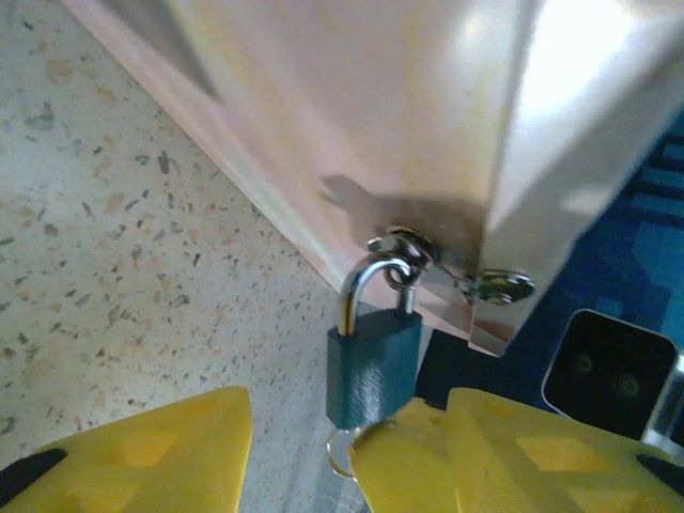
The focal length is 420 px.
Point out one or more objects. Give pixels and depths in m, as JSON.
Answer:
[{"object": "small silver hasp", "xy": [412, 260], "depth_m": 0.085}]

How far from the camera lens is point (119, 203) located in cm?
8.7

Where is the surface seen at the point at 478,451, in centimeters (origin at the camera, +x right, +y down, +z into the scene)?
(2.4, 3.4, 7.2)

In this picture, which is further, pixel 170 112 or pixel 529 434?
pixel 170 112

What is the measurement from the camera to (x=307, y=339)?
7.86 inches

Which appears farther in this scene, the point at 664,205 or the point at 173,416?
the point at 664,205

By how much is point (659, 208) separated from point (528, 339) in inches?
10.91

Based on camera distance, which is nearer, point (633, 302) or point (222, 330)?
point (222, 330)

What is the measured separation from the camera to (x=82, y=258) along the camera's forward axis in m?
0.083

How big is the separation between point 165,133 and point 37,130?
26mm

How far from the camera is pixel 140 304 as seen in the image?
10.0cm

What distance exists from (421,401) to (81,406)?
10.1 cm

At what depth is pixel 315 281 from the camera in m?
0.188

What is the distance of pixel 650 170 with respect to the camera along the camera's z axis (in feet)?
2.082

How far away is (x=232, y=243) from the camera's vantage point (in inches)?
4.96

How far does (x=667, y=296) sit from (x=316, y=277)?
63.7 cm

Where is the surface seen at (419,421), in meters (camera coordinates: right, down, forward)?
(0.023, 0.049, 0.122)

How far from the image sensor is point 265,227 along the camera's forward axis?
14.0 centimetres
